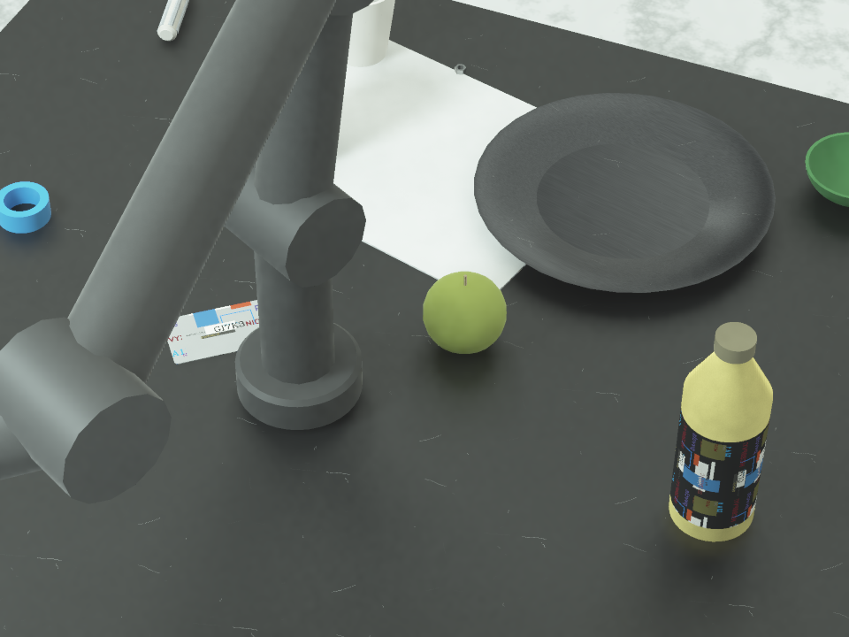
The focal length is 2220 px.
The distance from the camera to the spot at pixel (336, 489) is 1.74 m.
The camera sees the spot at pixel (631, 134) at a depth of 2.03 m.
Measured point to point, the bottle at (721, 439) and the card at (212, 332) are 0.47 m apart.
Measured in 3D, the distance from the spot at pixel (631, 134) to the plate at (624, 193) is 0.08 m.
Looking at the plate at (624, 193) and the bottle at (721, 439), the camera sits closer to the bottle.
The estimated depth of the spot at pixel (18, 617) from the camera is 1.65 m.
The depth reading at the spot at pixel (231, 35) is 1.46 m.
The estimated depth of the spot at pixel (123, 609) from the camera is 1.66 m.
